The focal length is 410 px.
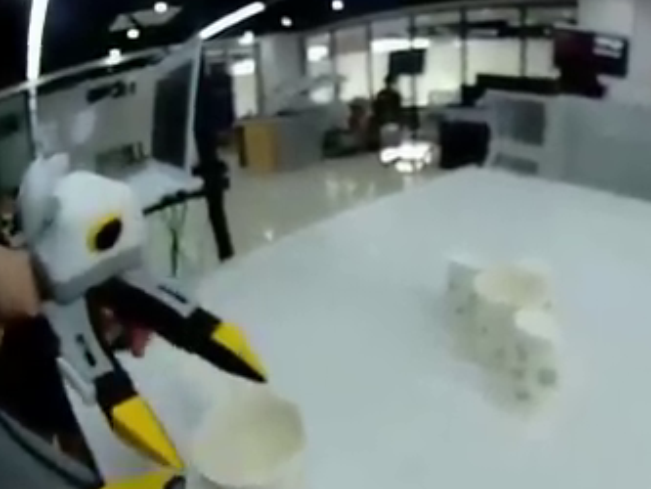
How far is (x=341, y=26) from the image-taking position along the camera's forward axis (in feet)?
18.220

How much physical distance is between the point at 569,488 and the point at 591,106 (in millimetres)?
1110

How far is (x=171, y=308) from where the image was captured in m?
0.269

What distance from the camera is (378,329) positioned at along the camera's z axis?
470 mm

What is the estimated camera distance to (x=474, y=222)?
0.775 meters

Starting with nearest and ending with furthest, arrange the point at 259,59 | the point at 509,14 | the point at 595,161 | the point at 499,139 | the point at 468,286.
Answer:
1. the point at 468,286
2. the point at 595,161
3. the point at 499,139
4. the point at 509,14
5. the point at 259,59

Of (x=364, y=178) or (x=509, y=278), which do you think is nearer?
(x=509, y=278)

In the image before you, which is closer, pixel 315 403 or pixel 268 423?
pixel 268 423

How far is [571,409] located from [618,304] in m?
0.229

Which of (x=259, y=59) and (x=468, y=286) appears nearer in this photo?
(x=468, y=286)

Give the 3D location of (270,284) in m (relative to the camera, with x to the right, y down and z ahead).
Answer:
(-0.083, 0.058, 0.621)

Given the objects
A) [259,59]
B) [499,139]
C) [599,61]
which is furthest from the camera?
[259,59]

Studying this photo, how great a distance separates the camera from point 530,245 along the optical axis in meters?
0.644

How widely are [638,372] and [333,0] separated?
20.867ft

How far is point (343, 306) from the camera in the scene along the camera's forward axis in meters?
0.535

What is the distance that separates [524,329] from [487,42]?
5.697 m

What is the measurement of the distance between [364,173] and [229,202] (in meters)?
1.606

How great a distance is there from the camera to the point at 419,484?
0.871 ft

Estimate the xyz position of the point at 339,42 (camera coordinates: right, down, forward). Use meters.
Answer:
(0.065, -2.981, 5.627)

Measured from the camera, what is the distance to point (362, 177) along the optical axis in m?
4.696

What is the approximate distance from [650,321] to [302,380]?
1.400 feet

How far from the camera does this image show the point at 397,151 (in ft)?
17.470

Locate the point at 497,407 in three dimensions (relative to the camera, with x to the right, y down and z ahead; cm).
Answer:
(14.9, 14.3, 32.3)
